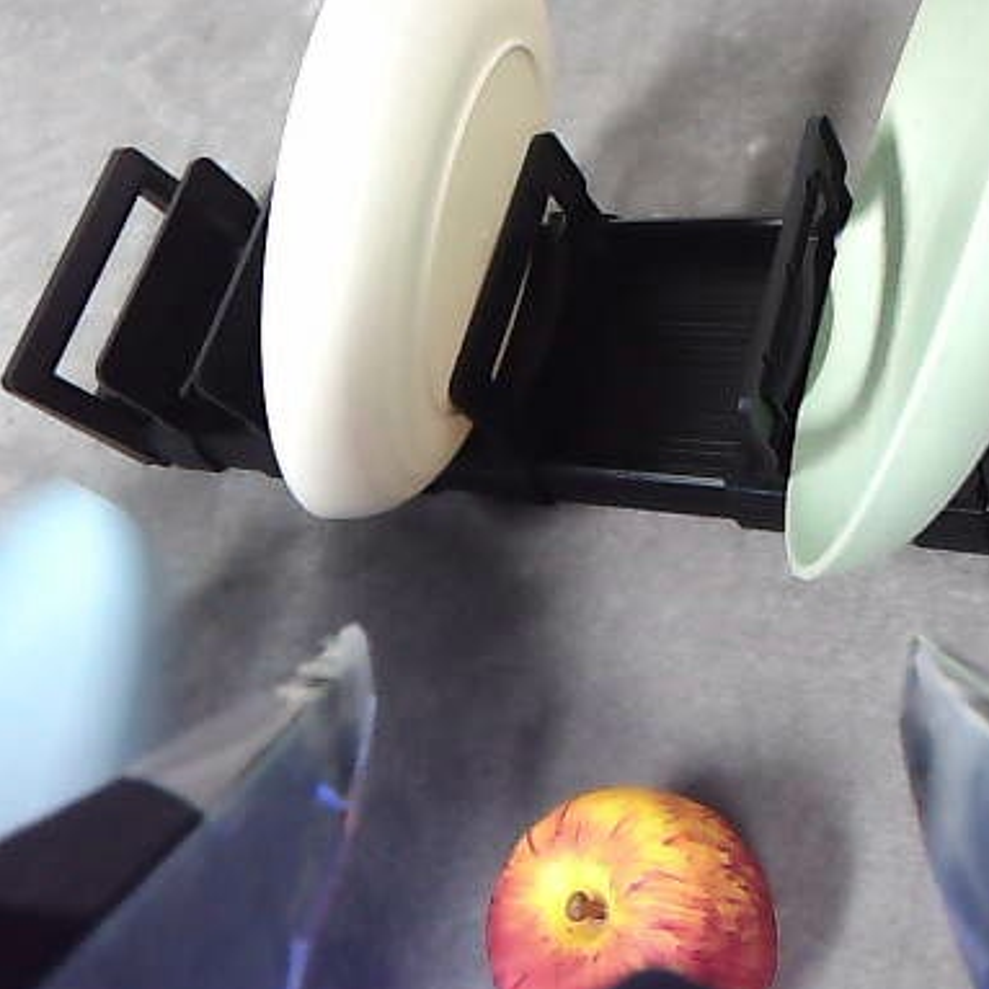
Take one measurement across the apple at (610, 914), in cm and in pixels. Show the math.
Real span: about 7.2 cm
Edges: (490, 940), (766, 882)
Apparent span = sqrt((766 - 490)^2 + (940 - 882)^2) = 282 px
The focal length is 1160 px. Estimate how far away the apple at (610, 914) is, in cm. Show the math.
Distance from the camera = focal length * real span / apparent span = 1160 * 7.2 / 282 = 29.6 cm
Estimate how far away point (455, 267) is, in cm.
34.1
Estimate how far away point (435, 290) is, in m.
0.325
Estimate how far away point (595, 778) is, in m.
0.374
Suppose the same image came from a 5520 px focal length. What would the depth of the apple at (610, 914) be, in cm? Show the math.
Distance from the camera = focal length * real span / apparent span = 5520 * 7.2 / 282 = 140.9 cm
